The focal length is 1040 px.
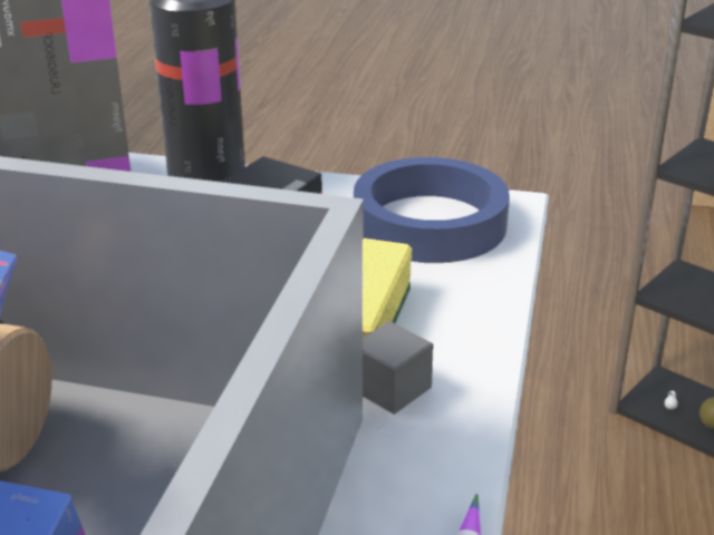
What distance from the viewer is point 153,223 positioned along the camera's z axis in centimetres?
45.7

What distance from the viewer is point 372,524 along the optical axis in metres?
0.442

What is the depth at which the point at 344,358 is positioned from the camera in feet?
1.449

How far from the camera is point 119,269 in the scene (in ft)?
1.559

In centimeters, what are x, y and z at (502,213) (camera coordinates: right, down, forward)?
(8.9, -3.3, 63.4)

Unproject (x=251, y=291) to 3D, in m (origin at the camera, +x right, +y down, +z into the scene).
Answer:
(-0.047, 0.011, 0.463)

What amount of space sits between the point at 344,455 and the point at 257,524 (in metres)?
0.128

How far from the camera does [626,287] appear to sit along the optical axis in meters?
2.261

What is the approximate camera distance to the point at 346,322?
43.7cm

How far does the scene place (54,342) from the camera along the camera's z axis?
50.9cm

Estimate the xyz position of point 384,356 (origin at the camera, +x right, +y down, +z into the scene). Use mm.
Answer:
(13, 42, 496)

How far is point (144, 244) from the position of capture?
0.465 meters

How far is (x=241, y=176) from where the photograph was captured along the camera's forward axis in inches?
25.42

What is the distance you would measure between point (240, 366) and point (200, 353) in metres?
0.155

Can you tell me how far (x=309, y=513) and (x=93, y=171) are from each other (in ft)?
0.583

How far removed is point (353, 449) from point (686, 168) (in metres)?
1.300
